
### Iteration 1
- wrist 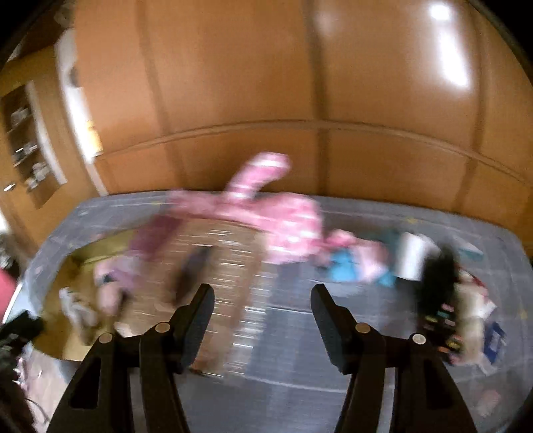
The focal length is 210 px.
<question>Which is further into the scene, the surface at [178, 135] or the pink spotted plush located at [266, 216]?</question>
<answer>the surface at [178, 135]</answer>

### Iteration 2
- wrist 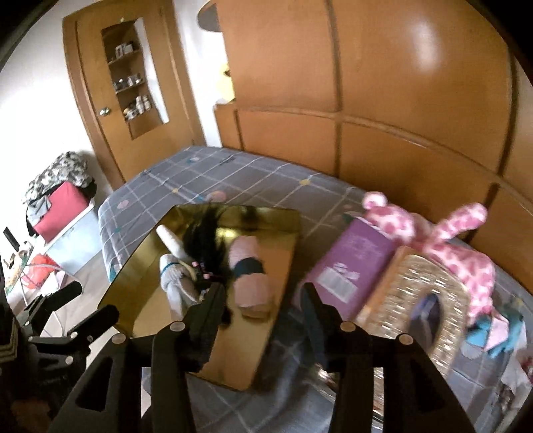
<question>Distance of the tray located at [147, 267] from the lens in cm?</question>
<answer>34.4 centimeters</answer>
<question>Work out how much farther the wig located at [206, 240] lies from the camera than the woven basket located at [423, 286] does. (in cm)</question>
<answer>14.1 centimeters</answer>
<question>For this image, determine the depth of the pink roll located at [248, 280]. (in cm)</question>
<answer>25.3 centimeters</answer>

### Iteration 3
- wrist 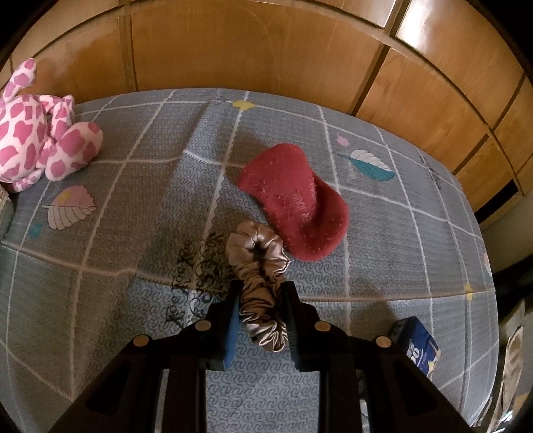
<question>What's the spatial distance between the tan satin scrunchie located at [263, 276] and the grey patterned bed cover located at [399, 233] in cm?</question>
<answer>14.1 centimeters</answer>
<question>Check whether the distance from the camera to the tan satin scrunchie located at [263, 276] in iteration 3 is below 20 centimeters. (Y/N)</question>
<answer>Y</answer>
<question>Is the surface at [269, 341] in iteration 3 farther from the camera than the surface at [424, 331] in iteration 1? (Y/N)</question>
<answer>N</answer>
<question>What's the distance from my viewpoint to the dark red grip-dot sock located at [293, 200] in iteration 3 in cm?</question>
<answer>13.9 centimeters</answer>
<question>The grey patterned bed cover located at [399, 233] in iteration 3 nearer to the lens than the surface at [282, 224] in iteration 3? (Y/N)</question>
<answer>N</answer>
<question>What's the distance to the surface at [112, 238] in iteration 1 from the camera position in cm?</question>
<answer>35.4 centimeters</answer>
